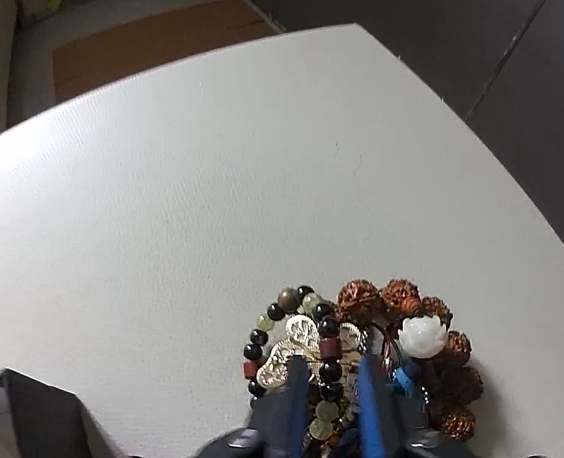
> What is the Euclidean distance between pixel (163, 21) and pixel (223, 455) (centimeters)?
131.4 cm
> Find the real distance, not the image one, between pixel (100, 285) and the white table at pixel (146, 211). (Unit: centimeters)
4.5 cm
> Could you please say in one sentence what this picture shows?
It shows some beaded bracelets on a white table, seen from a camera on a gripper whose dark fingers reach in at the bottom edge.
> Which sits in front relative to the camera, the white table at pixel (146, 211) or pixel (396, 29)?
the white table at pixel (146, 211)
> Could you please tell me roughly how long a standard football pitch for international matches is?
A football pitch for international matches is usually about 100 to 110 metres long.
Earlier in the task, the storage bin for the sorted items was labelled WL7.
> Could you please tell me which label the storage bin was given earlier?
WL7
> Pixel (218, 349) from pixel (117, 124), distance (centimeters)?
15.5 cm
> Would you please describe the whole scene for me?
A white table with a curved edge fills most of the view, with a dark floor and a flat brown area beyond it. Near the bottom are bracelets with black, green and reddish beads, rough brown beads, a white flower-shaped piece and some pale metallic ornaments. Blurry dark gripper fingers are in front of them, and a dark object stands at the lower left.
